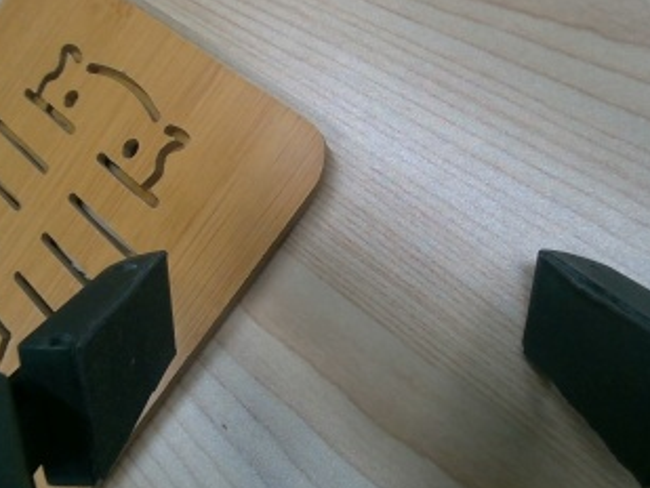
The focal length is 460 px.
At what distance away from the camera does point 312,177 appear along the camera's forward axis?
0.116 meters

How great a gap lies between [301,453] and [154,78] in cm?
11.2

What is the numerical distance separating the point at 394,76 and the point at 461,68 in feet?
0.056

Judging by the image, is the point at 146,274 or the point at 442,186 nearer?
the point at 146,274

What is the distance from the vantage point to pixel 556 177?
10.6cm

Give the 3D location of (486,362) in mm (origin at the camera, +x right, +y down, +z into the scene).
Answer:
(36, 27, 104)

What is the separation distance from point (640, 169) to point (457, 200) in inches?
1.54

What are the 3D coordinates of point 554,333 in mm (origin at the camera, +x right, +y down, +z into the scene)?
(39, 15, 79)

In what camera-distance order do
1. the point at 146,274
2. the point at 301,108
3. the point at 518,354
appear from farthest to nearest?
the point at 301,108 → the point at 518,354 → the point at 146,274

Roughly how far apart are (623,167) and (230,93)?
0.323 feet

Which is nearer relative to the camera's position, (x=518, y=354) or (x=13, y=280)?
(x=518, y=354)

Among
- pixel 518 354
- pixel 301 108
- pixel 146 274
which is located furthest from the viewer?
pixel 301 108

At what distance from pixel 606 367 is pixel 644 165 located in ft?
0.184

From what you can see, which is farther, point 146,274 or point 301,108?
point 301,108

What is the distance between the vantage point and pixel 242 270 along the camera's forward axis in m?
0.118

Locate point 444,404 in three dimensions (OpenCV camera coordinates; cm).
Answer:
(2.7, 3.7, 10.5)

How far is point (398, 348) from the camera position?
110mm

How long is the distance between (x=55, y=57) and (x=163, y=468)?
0.132m

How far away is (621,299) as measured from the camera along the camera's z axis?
6.7 cm

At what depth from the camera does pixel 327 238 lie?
0.119m

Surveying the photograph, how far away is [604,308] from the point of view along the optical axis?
68mm

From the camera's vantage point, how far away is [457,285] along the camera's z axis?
108 mm

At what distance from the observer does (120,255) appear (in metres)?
0.127
